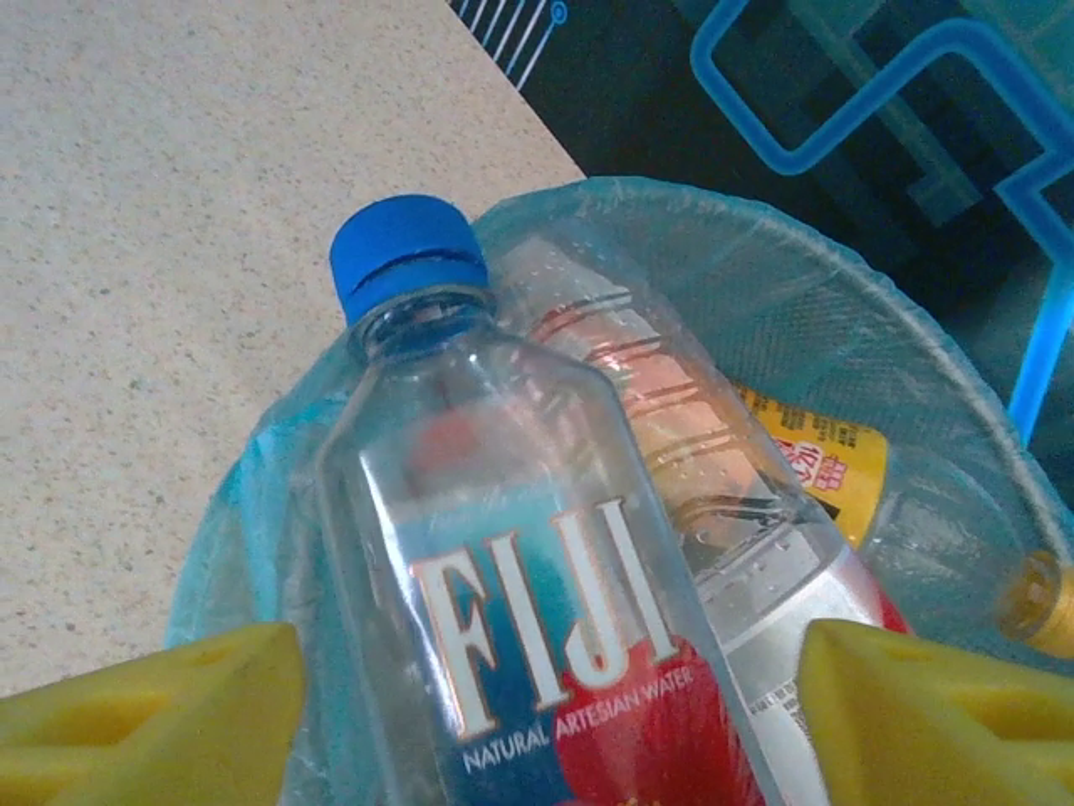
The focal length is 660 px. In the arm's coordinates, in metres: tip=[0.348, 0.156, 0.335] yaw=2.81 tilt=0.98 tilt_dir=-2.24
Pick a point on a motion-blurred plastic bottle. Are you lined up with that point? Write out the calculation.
Motion-blurred plastic bottle: pixel (937, 519)
Where the gripper would land if lowered vertically: (287, 705)
Offset right in the image ≈ 0.198 m
Offset up in the image ≈ 0.059 m
Image right, in the arm's axes = (cos(yaw), sin(yaw)) = (cos(2.81), sin(2.81)) = (-0.946, 0.326)
Image up, in the arm's axes = (-sin(yaw), cos(yaw)) = (-0.326, -0.946)
Move = offset right × image right + offset up × image up = 0.198 × (-0.946, 0.326) + 0.059 × (-0.326, -0.946) = (-0.207, 0.009) m
New position = tip + move = (0.348, 0.156) + (-0.207, 0.009) = (0.141, 0.165) m
Distance to move = √((-0.207)² + 0.009²) = 0.207 m
Lined up (within 0.02 m)? 0.207 ≥ 0.02, so no
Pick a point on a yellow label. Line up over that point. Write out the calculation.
Yellow label: pixel (836, 457)
Where the gripper would land if lowered vertically: (287, 705)
Offset right in the image ≈ 0.121 m
Offset up in the image ≈ 0.064 m
Image right, in the arm's axes = (cos(yaw), sin(yaw)) = (cos(2.81), sin(2.81)) = (-0.946, 0.326)
Image up, in the arm's axes = (-sin(yaw), cos(yaw)) = (-0.326, -0.946)
Move = offset right × image right + offset up × image up = 0.121 × (-0.946, 0.326) + 0.064 × (-0.326, -0.946) = (-0.135, -0.021) m
New position = tip + move = (0.348, 0.156) + (-0.135, -0.021) = (0.213, 0.135) m
Distance to move = √((-0.135)² + (-0.021)²) = 0.137 m
Lined up already (within 0.02 m)? 0.137 ≥ 0.02, so no
